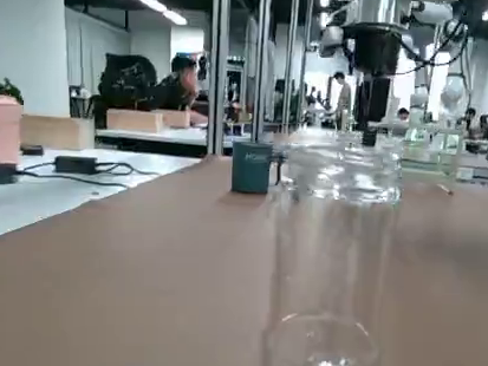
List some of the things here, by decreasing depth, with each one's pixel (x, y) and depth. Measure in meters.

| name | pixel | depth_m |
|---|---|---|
| wooden box | [116, 118] | 2.285 |
| wooden box | [46, 131] | 1.363 |
| black power adapter | [63, 164] | 1.024 |
| dark green mug | [252, 161] | 0.931 |

